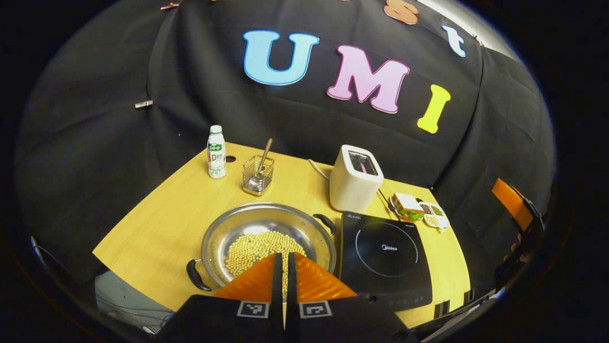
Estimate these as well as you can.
From the camera, how far is pixel (263, 105)?
A) 112.4 centimeters
B) 77.4 centimeters
B) 77.4 centimeters
the depth at pixel (370, 143)?
A) 167.4 centimeters
B) 84.7 centimeters
B) 84.7 centimeters
I want the one farther from the camera, pixel (286, 61) or pixel (356, 247).
A) pixel (356, 247)
B) pixel (286, 61)
B) pixel (286, 61)
I wonder if pixel (352, 176) is further away from the camera than pixel (385, 99).
A) No
B) Yes
A) No
How far would I have to move to get from pixel (370, 143) to pixel (277, 205) in a straight line?
A) 18.8 centimeters
B) 61.5 centimeters
C) 34.0 centimeters
B) 61.5 centimeters
Work out how far pixel (277, 205) is from the camera's viewpoint.
A) 26.0 centimeters
B) 8.7 centimeters
C) 15.0 centimeters
D) 45.0 centimeters
D) 45.0 centimeters
Not the pixel distance, the real one: how far is pixel (263, 105) from pixel (356, 247)?
A) 74.3 centimeters
B) 113.5 centimeters
C) 48.6 centimeters
A) 74.3 centimeters
